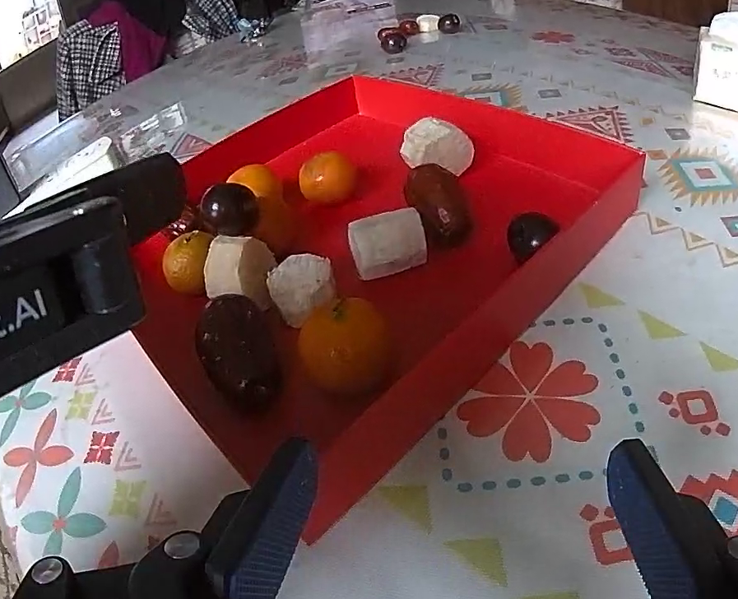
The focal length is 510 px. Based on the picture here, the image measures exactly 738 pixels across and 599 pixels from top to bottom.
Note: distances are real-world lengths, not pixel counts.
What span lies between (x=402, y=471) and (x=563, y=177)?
0.637 ft

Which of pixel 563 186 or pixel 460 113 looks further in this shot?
pixel 460 113

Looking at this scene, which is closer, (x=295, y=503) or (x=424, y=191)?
(x=295, y=503)

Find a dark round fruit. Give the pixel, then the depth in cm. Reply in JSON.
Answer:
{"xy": [530, 234], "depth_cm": 21.2}

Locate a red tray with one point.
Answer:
(574, 203)

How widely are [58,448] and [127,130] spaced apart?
1.370ft

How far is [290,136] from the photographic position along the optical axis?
352 millimetres

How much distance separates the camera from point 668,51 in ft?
1.442

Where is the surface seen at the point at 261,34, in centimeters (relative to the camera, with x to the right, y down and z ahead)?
(-18.6, -41.4, 71.3)

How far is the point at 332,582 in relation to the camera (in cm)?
14.4

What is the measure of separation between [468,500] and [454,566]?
0.024 m

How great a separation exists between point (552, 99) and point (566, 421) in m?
0.293

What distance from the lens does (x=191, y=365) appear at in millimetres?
221

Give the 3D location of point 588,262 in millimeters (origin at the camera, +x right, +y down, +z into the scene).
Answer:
(104, -18, 223)

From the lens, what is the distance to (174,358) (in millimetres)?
227

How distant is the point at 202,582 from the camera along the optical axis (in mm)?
71

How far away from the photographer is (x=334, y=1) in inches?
33.19

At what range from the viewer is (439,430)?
177 millimetres

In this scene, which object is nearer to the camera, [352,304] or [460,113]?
[352,304]
